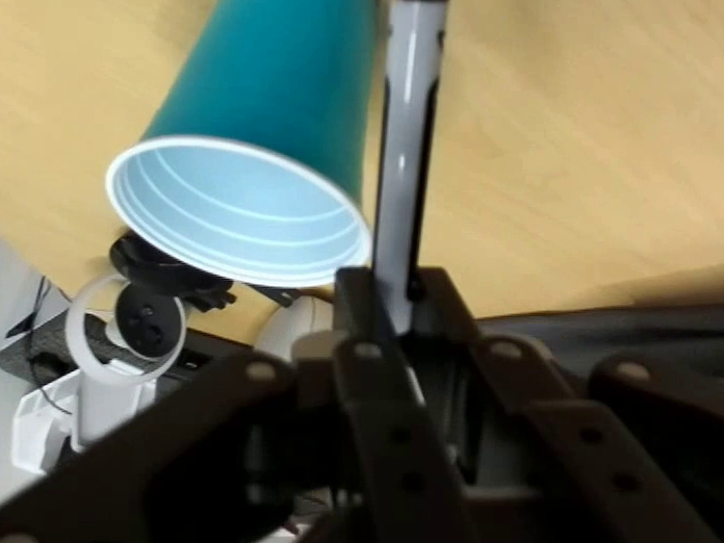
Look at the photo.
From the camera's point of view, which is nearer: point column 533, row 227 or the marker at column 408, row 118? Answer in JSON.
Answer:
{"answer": "marker at column 408, row 118"}
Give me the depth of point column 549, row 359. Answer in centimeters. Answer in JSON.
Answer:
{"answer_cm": 13.3}
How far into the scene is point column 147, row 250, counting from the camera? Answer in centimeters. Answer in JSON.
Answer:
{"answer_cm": 57.6}
